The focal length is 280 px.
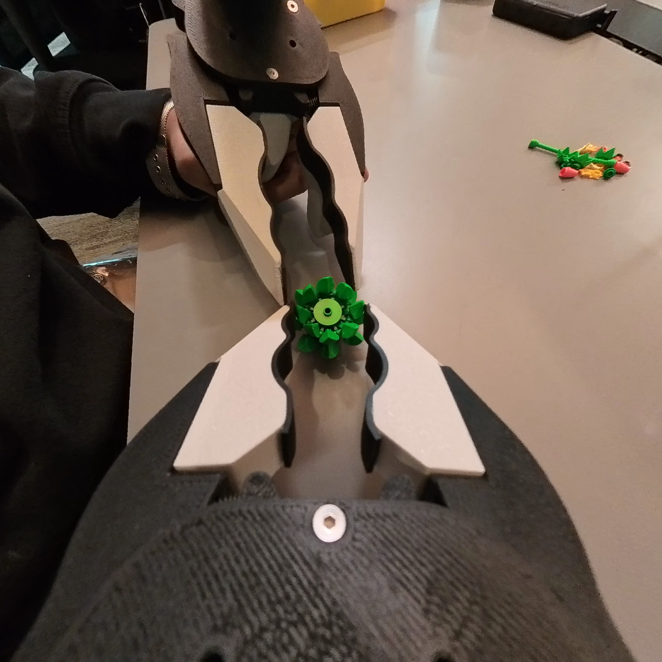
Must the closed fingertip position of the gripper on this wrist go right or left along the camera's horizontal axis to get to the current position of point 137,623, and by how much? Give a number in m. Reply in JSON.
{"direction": "left", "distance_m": 0.027}

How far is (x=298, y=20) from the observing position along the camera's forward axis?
147 mm

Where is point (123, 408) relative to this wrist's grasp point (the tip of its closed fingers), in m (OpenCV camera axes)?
(-0.134, 0.064, 0.027)

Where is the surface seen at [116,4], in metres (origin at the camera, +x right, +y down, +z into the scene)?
(-0.515, -0.781, 0.665)

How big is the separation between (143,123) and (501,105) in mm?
345

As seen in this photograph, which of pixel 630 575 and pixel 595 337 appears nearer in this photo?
pixel 630 575

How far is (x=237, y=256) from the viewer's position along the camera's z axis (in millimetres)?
226

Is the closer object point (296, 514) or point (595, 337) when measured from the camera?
point (296, 514)

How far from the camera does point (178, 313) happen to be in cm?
20.4

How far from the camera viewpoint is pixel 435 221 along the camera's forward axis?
0.227 m

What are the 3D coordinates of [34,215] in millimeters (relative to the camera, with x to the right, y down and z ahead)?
(-278, -108, 260)

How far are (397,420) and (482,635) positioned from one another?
40 millimetres

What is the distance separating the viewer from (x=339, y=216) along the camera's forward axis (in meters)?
0.155

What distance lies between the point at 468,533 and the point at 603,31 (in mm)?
614

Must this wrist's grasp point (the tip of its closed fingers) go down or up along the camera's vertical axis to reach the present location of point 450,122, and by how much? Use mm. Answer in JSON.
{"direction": "up", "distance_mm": 203}

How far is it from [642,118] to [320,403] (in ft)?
1.346

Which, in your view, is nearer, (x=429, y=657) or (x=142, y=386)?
(x=429, y=657)

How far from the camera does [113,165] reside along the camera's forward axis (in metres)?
0.223

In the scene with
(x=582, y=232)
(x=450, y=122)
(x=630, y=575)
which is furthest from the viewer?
(x=450, y=122)

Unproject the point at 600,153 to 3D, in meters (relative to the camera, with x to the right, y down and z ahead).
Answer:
(0.231, -0.152, 0.238)

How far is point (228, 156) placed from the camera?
0.135 metres

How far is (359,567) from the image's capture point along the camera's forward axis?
1.75 inches

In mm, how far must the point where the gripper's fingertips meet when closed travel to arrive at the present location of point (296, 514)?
113

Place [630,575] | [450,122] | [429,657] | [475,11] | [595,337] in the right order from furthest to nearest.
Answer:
[475,11], [450,122], [595,337], [630,575], [429,657]

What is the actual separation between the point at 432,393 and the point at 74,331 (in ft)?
0.712

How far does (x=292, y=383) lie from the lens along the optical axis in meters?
0.173

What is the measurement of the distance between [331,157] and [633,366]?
0.693 feet
